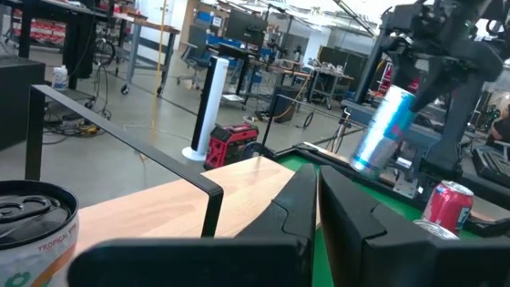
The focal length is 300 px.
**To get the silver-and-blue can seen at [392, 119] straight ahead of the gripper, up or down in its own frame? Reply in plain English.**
In the end effector's frame, the vertical direction toward the silver-and-blue can seen at [392, 119] is down.

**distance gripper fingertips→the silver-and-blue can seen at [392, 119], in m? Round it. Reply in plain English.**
The silver-and-blue can seen at [392, 119] is located 0.33 m from the end effector's fingertips.

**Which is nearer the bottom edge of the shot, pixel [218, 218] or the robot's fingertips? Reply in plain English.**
Pixel [218, 218] is nearer the bottom of the shot than the robot's fingertips.

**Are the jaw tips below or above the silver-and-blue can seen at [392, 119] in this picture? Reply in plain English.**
The jaw tips appear below the silver-and-blue can seen at [392, 119] in the picture.

